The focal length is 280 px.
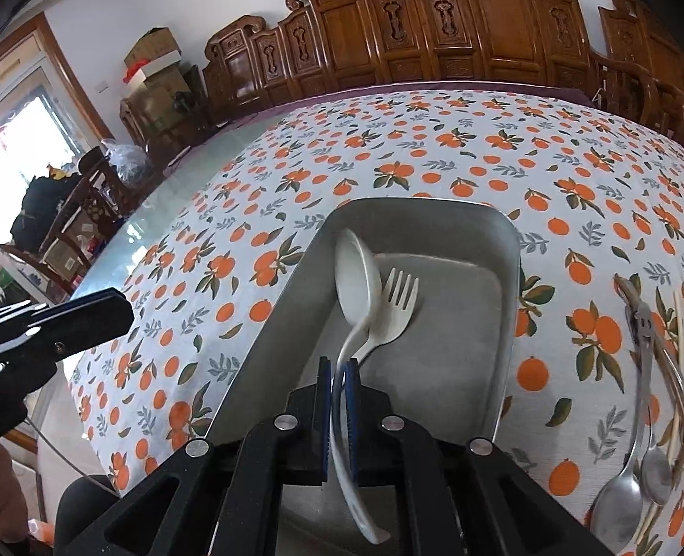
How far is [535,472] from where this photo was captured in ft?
0.315

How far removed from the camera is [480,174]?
0.258m

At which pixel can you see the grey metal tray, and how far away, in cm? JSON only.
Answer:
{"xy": [499, 355], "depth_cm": 14.5}

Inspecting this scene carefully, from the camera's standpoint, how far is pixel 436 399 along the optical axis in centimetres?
14.2

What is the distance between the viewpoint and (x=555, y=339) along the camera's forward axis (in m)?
0.138

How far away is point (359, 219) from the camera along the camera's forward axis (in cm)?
19.4

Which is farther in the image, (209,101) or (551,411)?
(209,101)

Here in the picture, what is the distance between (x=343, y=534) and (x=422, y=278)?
0.562 feet

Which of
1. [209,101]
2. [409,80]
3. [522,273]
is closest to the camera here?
[522,273]

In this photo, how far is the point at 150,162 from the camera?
1.368 meters

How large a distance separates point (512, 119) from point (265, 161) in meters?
0.413

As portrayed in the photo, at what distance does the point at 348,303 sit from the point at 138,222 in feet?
2.105

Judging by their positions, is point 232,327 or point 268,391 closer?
point 268,391

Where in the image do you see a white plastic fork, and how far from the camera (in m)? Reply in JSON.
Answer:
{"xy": [395, 304], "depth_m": 0.178}

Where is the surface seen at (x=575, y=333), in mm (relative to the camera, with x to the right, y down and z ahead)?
(151, 32, 134)

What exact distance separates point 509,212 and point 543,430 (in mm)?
178

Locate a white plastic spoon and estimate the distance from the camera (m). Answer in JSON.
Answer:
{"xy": [356, 281], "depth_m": 0.176}

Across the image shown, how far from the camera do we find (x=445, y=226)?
0.176 metres

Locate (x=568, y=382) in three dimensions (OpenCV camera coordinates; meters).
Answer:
(0.134, 0.058, 0.119)

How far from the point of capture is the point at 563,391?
11.7cm
